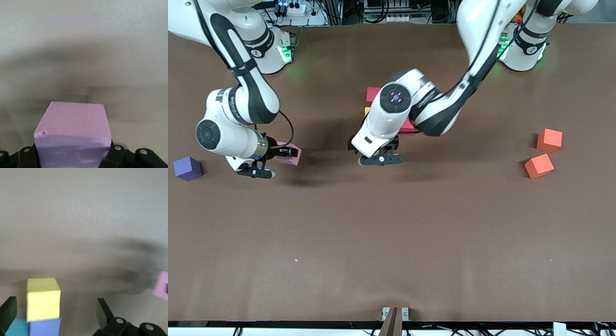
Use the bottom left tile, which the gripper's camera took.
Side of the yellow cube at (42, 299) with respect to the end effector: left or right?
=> left
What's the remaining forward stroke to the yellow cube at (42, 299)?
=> 73 mm
